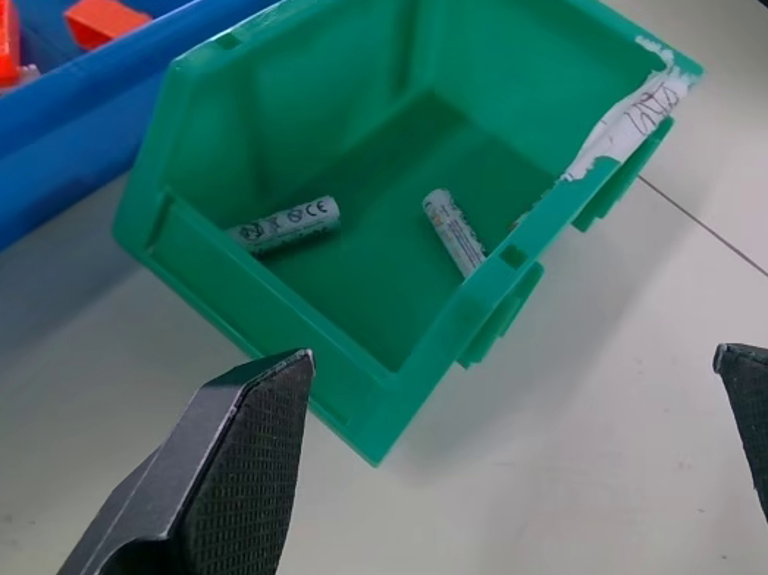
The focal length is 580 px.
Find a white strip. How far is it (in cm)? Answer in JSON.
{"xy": [633, 119], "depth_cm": 22.5}
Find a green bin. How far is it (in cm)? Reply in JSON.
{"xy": [216, 273], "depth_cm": 19.3}
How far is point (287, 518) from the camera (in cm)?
8.6
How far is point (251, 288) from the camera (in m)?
0.19
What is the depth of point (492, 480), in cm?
21.8
